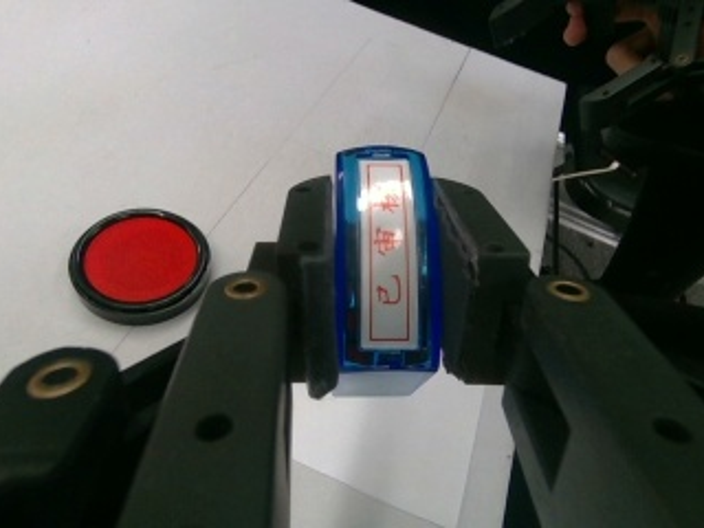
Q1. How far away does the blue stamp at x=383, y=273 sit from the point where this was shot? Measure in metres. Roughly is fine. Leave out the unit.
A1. 0.09

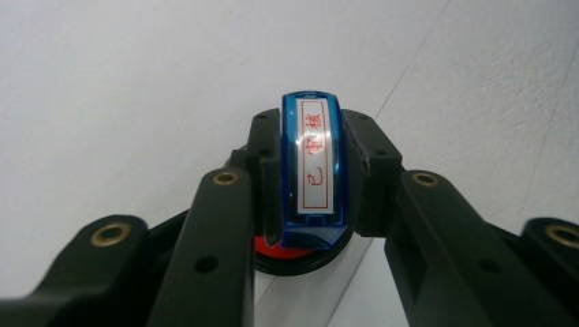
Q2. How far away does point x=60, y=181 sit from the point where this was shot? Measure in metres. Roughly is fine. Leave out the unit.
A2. 0.15

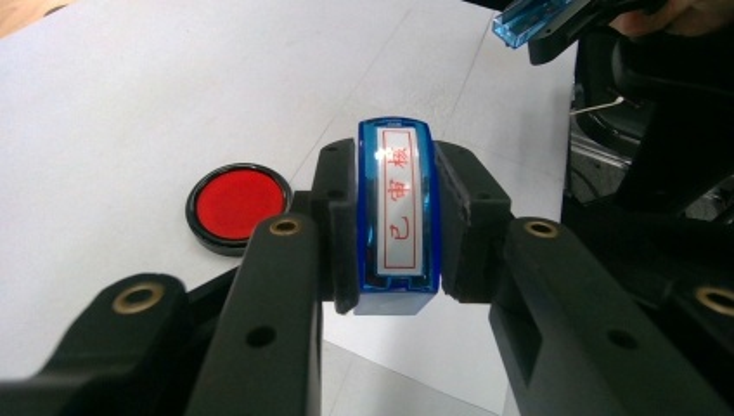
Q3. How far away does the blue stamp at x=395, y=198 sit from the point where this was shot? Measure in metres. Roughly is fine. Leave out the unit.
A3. 0.09

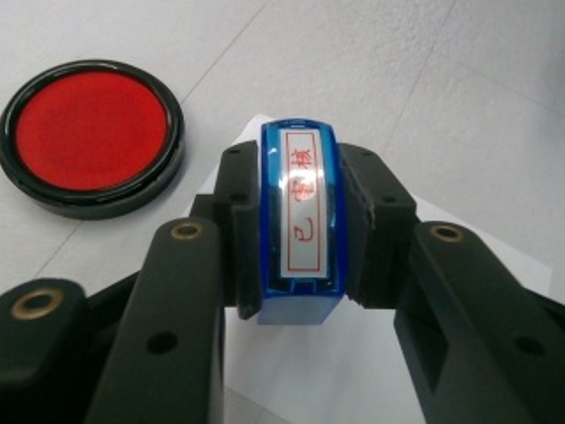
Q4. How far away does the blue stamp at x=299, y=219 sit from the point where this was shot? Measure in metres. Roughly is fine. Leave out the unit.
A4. 0.08

